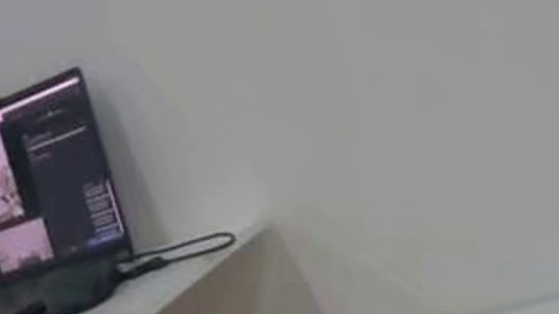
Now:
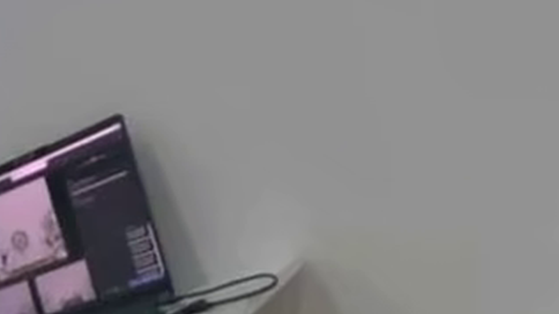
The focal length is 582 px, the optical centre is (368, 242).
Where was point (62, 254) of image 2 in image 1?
[18, 212]
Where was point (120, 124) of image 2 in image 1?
[78, 77]
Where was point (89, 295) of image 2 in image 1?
[46, 254]
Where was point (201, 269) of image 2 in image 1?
[162, 228]
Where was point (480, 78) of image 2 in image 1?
[446, 39]
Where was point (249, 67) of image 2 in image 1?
[212, 22]
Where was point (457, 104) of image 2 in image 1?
[423, 66]
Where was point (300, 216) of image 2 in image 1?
[263, 176]
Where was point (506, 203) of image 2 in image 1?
[470, 168]
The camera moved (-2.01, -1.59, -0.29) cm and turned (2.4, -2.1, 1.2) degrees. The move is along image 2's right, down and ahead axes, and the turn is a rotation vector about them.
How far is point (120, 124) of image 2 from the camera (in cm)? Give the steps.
Same point in image 1: (78, 77)
Lens distortion: small
Corrected for the turn = (78, 77) rotated by (-2.4, 2.1, -1.2) degrees = (104, 111)
Parallax in x = 104 − 120 = -16 px
Pixels from centre = 104 − 368 = -264 px
Depth = (focal length × move right − pixels from centre × move ahead) ÷ parallax = (582 × (-2.01) − (-264) × (-0.29)) ÷ (-16) = (-1169.82 − 76.56) ÷ (-16) = -1246.38 ÷ (-16) = 77.9 cm
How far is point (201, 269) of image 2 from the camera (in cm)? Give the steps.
Same point in image 1: (162, 228)
Lens distortion: small
Corrected for the turn = (162, 228) rotated by (-2.4, 2.1, -1.2) degrees = (186, 256)
Parallax in x = 186 − 201 = -15 px
Pixels from centre = 186 − 368 = -182 px
Depth = (focal length × move right − pixels from centre × move ahead) ÷ parallax = (582 × (-2.01) − (-182) × (-0.29)) ÷ (-15) = (-1169.82 − 52.78) ÷ (-15) = -1222.6 ÷ (-15) = 81.5 cm
